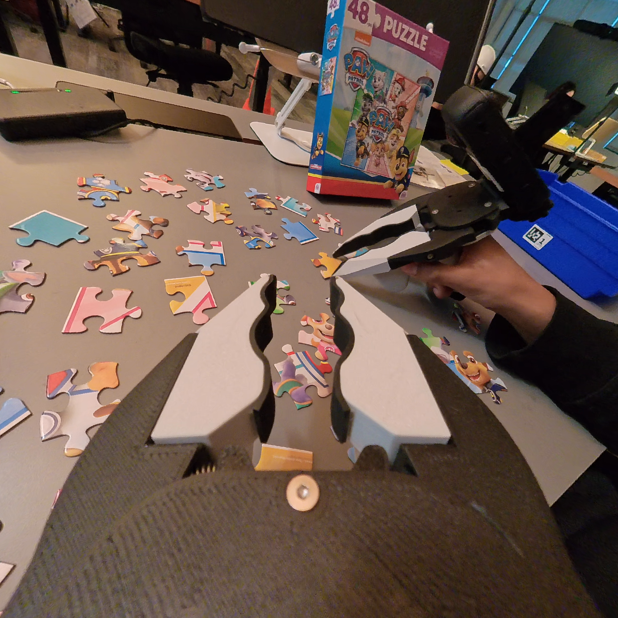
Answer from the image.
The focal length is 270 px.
Q1. depth of the point at <298, 395>
Measure in inches. Digits only.
A1. 7.9

Q2. Depth estimate for the point at <159, 260>, please. Measure in inches. Digits only.
A2. 9.6

Q3. Estimate the camera's range to the point at <79, 155>. Measure in inches. Digits only.
A3. 11.9

